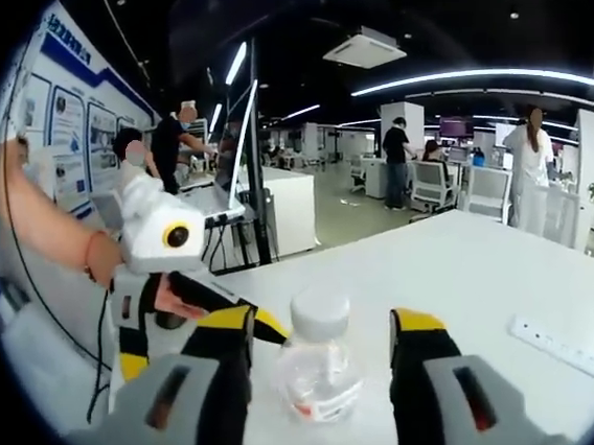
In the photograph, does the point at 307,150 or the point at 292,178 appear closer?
the point at 292,178

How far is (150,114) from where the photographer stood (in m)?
3.619

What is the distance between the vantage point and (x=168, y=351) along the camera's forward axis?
0.246 metres

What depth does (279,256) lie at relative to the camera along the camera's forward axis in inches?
80.70

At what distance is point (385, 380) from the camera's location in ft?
0.647

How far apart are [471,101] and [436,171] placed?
3750 millimetres

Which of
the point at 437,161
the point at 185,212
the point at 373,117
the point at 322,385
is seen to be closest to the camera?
the point at 322,385

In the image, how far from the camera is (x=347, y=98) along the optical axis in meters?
4.968

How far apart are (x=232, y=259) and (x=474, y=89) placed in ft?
18.703

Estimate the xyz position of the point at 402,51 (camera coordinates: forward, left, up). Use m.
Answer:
(2.115, -1.407, 2.406)

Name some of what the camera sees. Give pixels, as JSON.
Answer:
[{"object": "water bottle", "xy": [316, 371]}]

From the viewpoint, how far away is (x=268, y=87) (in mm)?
4391

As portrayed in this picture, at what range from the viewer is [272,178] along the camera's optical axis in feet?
6.308

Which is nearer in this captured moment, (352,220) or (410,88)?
(352,220)

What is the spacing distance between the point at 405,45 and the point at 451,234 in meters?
3.341

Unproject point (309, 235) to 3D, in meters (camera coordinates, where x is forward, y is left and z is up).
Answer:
(2.094, -0.114, -0.125)

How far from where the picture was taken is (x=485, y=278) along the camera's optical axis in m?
0.332

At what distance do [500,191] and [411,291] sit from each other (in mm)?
2053
